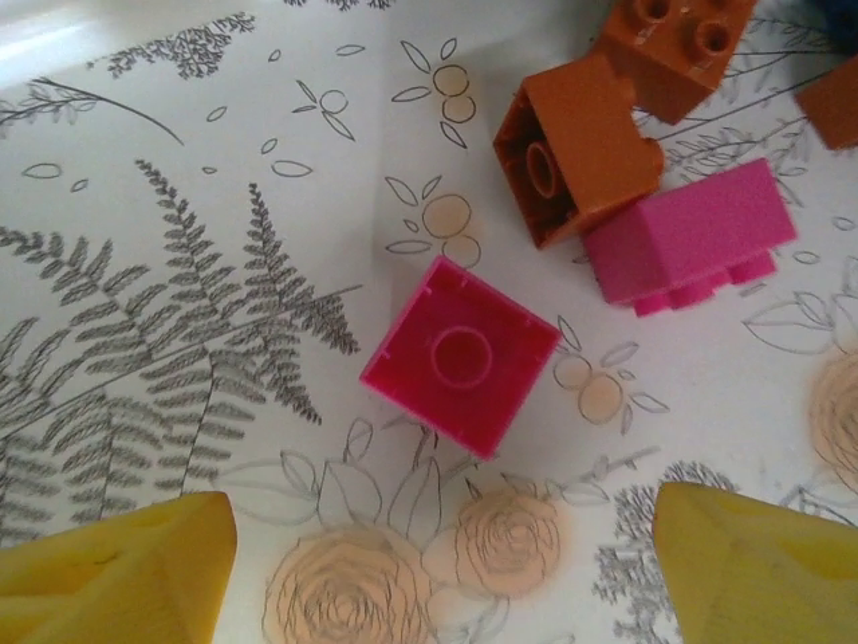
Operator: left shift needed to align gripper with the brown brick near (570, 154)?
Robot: no
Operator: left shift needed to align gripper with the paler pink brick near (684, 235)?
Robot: no
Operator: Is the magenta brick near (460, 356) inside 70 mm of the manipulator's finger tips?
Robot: yes
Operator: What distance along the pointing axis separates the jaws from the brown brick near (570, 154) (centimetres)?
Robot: 4.1
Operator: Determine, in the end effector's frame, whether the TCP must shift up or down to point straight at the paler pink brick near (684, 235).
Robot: up
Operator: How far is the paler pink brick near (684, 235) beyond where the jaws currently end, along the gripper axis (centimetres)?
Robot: 3.5
